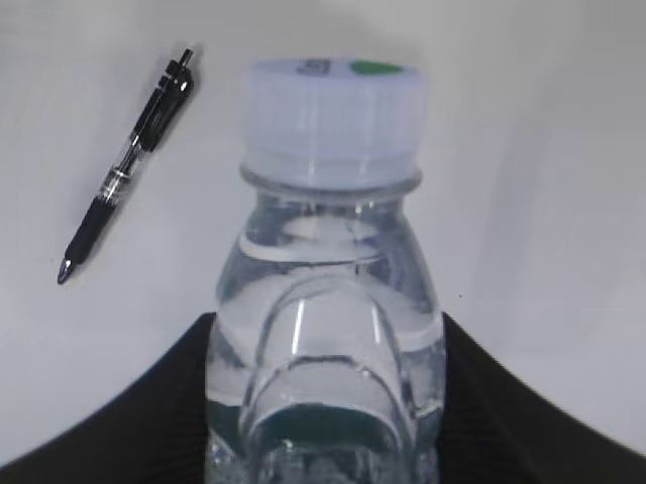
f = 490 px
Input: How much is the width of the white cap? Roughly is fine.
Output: 10 centimeters
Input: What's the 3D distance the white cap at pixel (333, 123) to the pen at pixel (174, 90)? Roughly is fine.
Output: 9 centimeters
